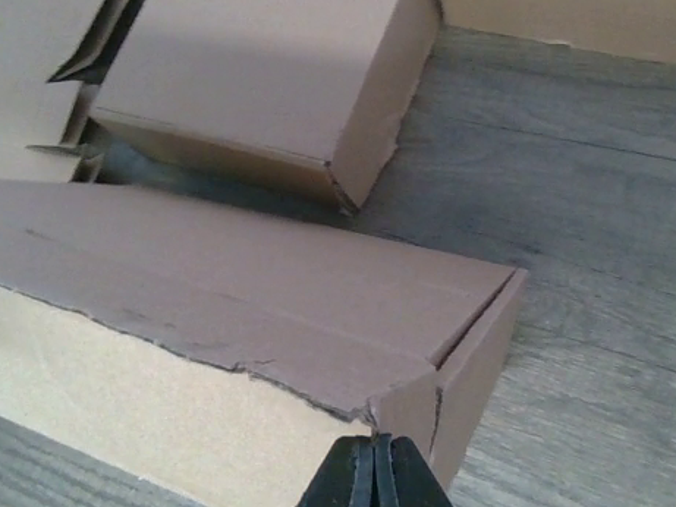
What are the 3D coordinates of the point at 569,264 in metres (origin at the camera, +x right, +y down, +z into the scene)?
(0.134, 0.006, 0.323)

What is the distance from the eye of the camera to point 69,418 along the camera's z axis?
6.91 inches

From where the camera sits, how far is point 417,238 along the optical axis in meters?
0.358

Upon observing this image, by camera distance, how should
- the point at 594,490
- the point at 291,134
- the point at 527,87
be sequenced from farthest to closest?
the point at 527,87
the point at 291,134
the point at 594,490

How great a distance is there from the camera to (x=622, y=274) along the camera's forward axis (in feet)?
1.026

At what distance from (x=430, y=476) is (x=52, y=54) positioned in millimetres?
530

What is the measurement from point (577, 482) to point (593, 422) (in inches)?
1.26

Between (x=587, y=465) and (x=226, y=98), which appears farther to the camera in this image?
(x=226, y=98)

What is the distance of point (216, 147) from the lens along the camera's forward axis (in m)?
0.358

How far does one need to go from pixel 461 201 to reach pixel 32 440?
1.081 feet

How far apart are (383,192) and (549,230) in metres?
0.107

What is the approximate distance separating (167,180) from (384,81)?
7.11 inches

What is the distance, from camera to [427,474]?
0.077 meters

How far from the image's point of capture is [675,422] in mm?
282

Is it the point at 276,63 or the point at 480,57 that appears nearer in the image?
the point at 276,63

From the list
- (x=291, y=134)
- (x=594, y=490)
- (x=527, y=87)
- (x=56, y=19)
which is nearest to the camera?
(x=594, y=490)

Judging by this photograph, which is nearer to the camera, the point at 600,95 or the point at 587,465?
the point at 587,465

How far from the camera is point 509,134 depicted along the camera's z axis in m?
0.361

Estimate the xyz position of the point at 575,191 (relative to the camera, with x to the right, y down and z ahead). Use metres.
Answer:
(0.142, -0.037, 0.336)

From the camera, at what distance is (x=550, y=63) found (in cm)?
36.8

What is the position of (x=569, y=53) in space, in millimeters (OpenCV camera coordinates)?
(151, -130, 366)

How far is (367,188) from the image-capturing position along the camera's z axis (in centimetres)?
37.0

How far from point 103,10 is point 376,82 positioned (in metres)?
0.268
